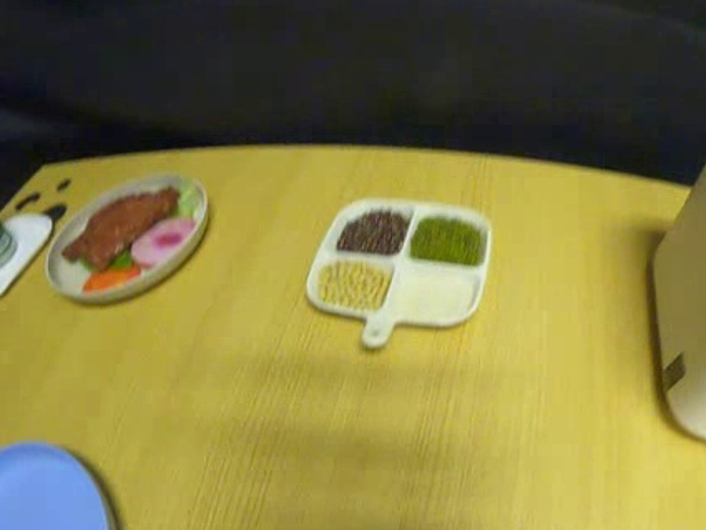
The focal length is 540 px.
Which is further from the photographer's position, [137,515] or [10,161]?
[10,161]

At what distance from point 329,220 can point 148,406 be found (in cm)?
28.4

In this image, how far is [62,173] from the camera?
32.58 inches

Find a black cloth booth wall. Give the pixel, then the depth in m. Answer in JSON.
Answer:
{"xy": [419, 60], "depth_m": 0.628}

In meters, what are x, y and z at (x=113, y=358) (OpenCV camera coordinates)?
(-0.235, 0.089, 0.490)

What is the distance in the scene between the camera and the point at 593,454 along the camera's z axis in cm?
33.4

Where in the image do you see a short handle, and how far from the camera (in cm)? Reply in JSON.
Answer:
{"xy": [377, 331], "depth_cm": 44.2}

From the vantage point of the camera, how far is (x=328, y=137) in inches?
29.46

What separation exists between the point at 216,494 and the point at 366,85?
0.562 m

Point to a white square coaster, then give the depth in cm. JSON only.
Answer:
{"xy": [7, 258], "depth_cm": 64.4}

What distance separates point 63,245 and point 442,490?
55.6 cm

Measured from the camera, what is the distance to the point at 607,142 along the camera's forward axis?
0.654 m

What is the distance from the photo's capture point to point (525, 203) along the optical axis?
55.9cm

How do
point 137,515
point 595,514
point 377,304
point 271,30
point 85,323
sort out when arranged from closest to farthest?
point 595,514 < point 137,515 < point 377,304 < point 85,323 < point 271,30

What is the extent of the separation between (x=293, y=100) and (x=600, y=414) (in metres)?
0.581

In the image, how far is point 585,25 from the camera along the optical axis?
539 millimetres

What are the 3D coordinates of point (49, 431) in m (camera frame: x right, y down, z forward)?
(-0.293, 0.155, 0.436)

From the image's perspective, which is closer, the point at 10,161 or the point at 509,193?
the point at 509,193

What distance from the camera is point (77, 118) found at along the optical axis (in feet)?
2.551

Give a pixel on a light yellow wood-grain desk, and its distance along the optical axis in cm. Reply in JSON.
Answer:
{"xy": [288, 444], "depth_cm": 38.4}

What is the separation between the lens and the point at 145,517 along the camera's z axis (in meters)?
0.358
